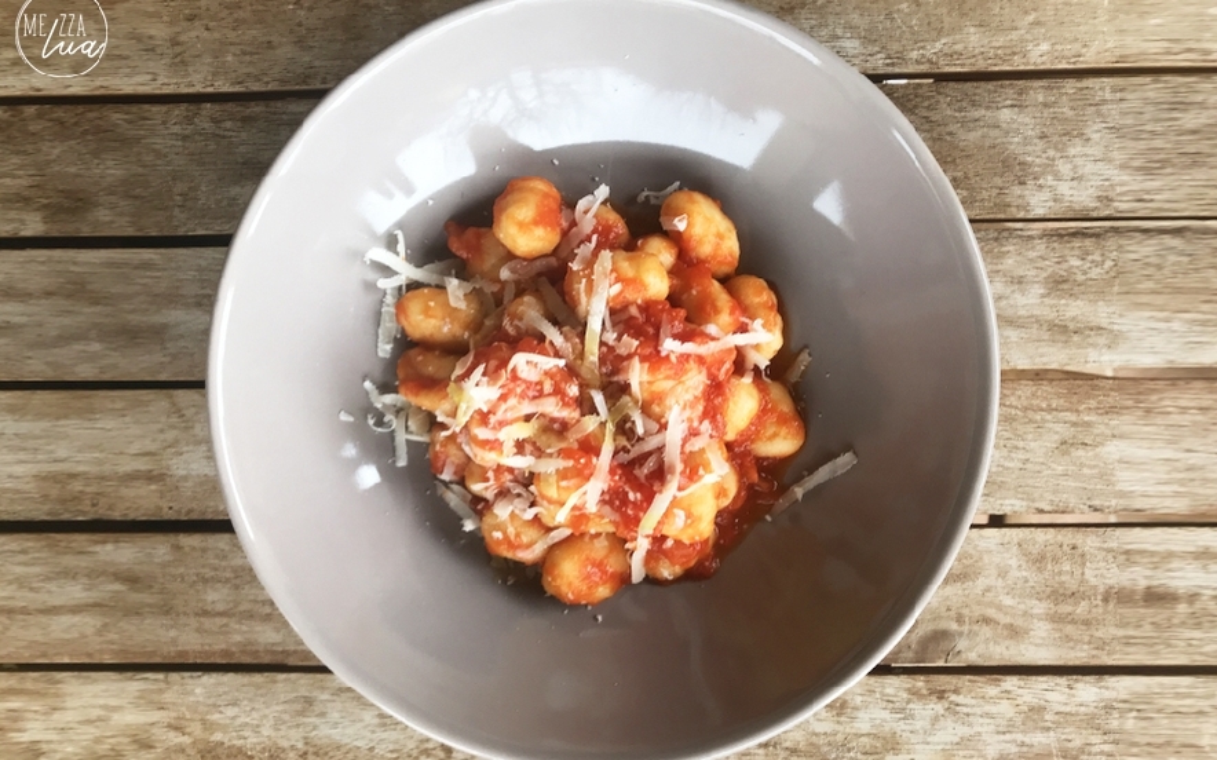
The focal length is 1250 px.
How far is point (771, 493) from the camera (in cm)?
38.5
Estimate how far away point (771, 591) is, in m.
0.374
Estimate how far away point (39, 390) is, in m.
0.399
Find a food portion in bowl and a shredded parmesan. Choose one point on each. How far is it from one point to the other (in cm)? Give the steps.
Food portion in bowl: pixel (596, 387), depth: about 35.1 cm
Shredded parmesan: pixel (598, 311), depth: about 34.4 cm
Gap in the image plane: about 2.1 cm
Depth gap = 35.1 - 34.4 = 0.7 cm
Total distance = sqrt(gap in the image plane^2 + depth gap^2) = sqrt(2.1^2 + 0.7^2) = 2.2 cm
